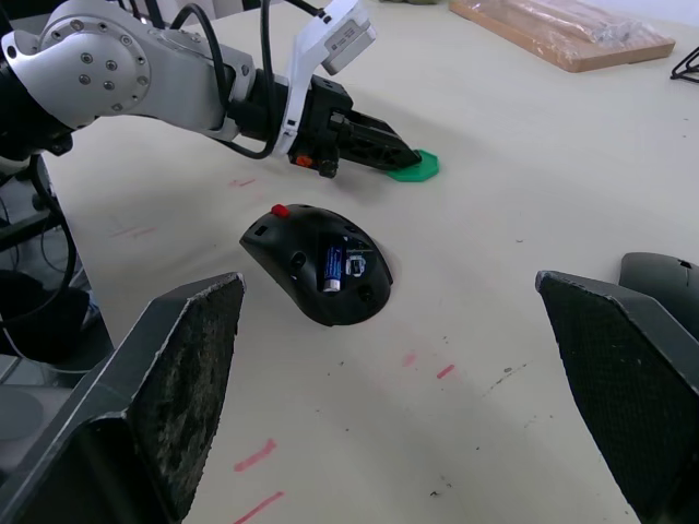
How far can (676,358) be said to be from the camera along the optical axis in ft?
0.20

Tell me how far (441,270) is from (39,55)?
0.26 meters

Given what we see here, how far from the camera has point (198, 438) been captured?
0.238 ft

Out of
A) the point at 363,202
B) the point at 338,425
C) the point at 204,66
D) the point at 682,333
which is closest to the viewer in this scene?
the point at 682,333

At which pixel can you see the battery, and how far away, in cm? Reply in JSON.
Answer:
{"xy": [331, 265], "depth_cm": 24.2}

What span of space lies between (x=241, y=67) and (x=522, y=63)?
1.267 feet

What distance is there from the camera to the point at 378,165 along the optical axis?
1.079ft

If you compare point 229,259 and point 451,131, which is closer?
point 229,259

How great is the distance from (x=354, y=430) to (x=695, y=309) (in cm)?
17.9

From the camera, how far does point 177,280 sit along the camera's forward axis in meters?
0.28

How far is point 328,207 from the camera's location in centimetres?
32.4

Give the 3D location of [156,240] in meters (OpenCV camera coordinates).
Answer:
(-0.140, -0.012, 0.312)

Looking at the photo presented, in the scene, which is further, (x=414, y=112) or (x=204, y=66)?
(x=414, y=112)

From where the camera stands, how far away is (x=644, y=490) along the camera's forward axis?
0.07 m

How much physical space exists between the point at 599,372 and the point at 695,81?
1.779ft

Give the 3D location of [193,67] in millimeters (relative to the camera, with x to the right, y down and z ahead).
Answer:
(-91, -113, 252)

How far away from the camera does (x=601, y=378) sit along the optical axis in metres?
0.08

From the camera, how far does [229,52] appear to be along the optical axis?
0.857 ft
